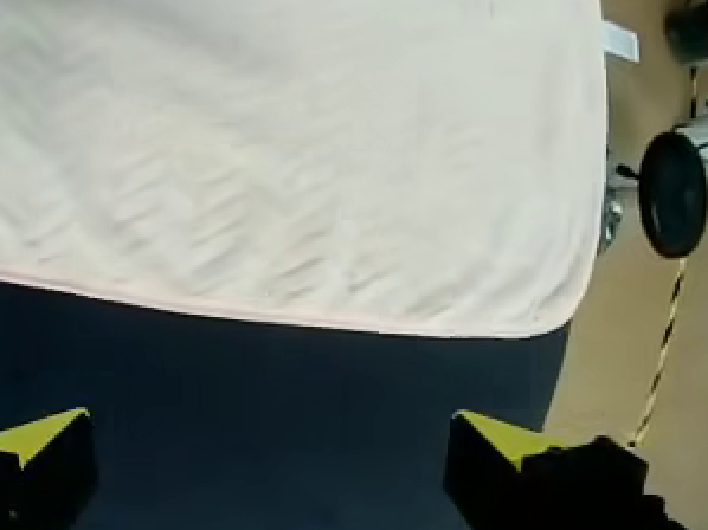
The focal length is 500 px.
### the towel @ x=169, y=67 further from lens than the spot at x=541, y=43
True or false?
false

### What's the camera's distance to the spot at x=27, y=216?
approx. 24.4 centimetres

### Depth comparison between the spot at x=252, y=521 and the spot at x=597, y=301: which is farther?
the spot at x=597, y=301

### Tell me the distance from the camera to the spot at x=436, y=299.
approx. 34.1 centimetres

